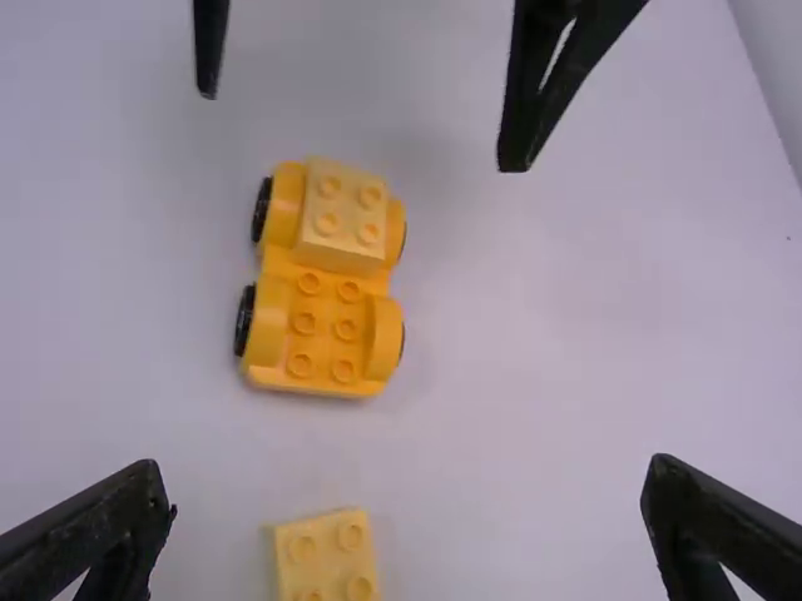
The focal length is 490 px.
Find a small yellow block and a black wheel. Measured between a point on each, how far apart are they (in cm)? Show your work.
Small yellow block: at (323, 551), depth ≈ 15.9 cm
Black wheel: at (248, 294), depth ≈ 17.3 cm
Difference in the image plane ≈ 8.9 cm
Depth difference = 17.3 − 15.9 = 1.4 cm
Straight-line distance = √(difference in the image plane² + depth difference²) = √(8.9² + 1.4²) = 9.0 cm
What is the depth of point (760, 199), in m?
0.413
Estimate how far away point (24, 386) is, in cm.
15.6
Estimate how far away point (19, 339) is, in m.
0.160
